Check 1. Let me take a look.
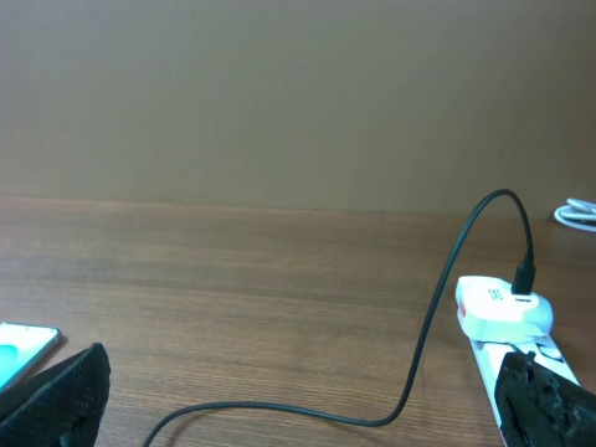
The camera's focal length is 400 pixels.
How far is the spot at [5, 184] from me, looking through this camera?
69.7 centimetres.

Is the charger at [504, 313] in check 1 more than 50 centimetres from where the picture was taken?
No.

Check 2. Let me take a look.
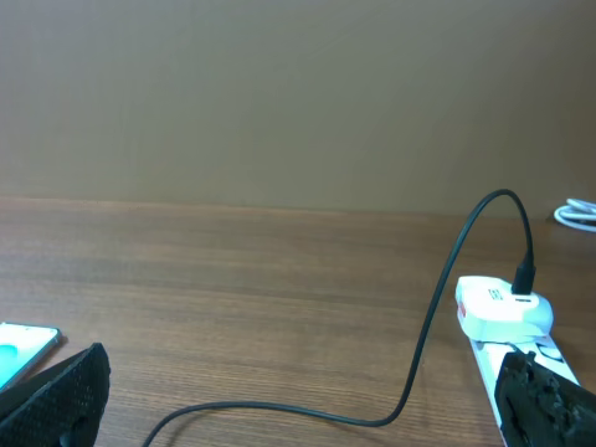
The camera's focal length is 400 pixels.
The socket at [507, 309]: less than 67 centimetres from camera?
Yes.

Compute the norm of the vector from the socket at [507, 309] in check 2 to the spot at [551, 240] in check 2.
29.7 centimetres.

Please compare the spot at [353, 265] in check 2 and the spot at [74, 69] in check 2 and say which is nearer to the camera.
The spot at [353, 265] in check 2.

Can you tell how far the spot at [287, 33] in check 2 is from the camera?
54.0 centimetres.

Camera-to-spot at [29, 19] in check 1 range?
57.1 centimetres.

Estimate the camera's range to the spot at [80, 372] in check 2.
8.3 centimetres.

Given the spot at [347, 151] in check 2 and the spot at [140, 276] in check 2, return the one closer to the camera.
The spot at [140, 276] in check 2.

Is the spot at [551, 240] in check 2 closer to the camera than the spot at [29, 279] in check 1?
No.

